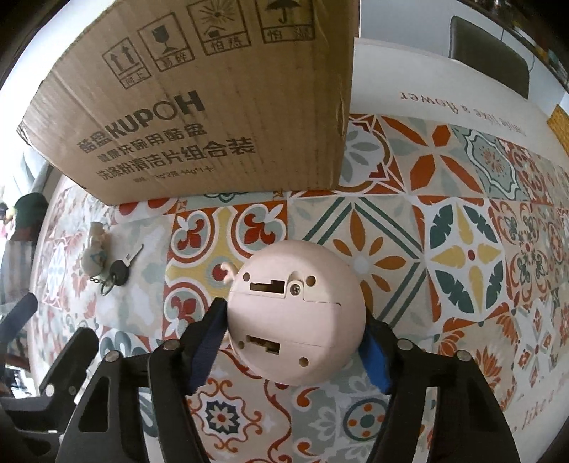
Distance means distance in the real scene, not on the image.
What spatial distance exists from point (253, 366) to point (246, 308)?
0.029 meters

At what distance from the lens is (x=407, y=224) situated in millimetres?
134

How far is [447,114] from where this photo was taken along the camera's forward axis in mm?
172

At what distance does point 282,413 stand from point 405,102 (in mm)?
303

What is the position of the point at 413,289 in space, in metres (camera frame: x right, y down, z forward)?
(0.078, 0.027, 0.119)

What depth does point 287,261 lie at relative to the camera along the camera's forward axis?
9.5 centimetres

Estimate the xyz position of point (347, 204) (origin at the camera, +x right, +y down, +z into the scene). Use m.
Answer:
(0.041, -0.028, 0.144)

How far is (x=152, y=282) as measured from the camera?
0.142 metres

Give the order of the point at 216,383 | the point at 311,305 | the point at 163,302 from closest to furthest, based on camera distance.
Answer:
the point at 311,305
the point at 216,383
the point at 163,302

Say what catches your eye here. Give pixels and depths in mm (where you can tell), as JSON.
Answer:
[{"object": "dark chair", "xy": [487, 46]}, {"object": "patterned tablecloth", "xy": [462, 256], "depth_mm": 120}, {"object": "round pink toy", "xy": [295, 303], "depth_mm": 89}, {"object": "cardboard box", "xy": [213, 107], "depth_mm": 80}]

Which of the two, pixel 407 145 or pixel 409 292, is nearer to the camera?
pixel 409 292

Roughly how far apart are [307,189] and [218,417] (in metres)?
0.167

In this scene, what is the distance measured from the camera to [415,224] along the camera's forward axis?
5.25 inches

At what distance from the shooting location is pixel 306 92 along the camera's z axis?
7.2 centimetres

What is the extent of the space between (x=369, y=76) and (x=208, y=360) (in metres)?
0.324

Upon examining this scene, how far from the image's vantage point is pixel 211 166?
0.124 meters

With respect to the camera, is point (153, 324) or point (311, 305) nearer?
point (311, 305)

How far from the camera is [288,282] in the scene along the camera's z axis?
0.304ft
